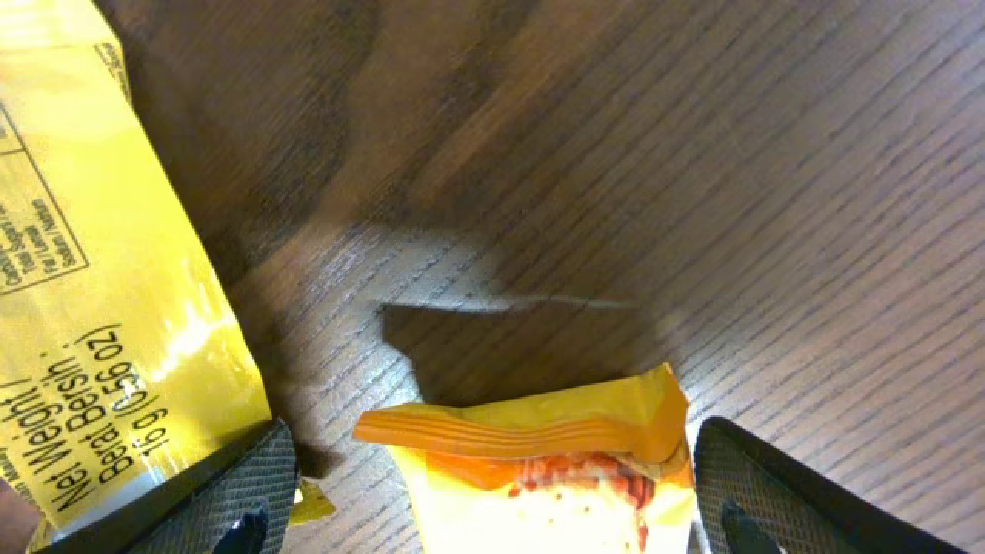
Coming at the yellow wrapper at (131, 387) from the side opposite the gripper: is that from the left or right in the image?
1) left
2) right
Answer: 1) left
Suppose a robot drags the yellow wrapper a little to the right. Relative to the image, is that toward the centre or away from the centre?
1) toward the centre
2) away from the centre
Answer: 1) toward the centre
